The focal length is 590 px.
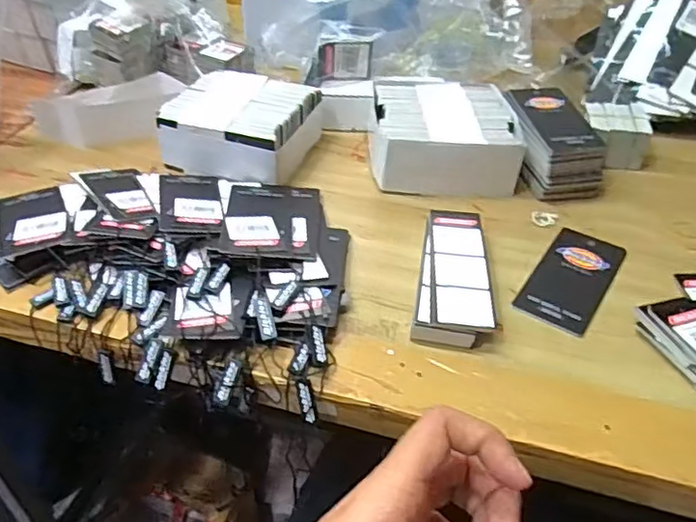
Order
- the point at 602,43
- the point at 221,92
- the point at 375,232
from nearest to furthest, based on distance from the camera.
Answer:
the point at 375,232
the point at 221,92
the point at 602,43

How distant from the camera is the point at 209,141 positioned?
493mm

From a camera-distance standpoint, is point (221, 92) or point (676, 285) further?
point (221, 92)

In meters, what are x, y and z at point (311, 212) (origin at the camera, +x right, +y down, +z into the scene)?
(-0.029, -0.038, 0.465)

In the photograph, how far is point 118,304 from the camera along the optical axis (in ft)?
1.278

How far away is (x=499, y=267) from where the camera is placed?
438mm

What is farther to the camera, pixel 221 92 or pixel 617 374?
pixel 221 92

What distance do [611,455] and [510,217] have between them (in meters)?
0.214

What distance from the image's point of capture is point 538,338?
0.390 meters

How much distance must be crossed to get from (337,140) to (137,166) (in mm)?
188

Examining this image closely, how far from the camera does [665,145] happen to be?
581 millimetres

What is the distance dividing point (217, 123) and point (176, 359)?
8.35 inches

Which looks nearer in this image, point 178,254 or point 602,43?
point 178,254

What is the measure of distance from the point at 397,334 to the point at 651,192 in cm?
28.8

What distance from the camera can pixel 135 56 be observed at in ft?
1.894

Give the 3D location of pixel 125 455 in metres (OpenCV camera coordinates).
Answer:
(-0.319, 0.279, 0.834)

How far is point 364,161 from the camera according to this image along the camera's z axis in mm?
549

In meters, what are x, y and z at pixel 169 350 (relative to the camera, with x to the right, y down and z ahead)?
(-0.111, 0.056, 0.364)

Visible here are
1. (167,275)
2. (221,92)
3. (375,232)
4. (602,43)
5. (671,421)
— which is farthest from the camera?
(602,43)

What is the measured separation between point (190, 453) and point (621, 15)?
0.995 meters

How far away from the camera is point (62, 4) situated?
62.1cm

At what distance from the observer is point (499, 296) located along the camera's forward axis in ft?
1.361

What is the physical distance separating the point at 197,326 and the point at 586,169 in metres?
0.336
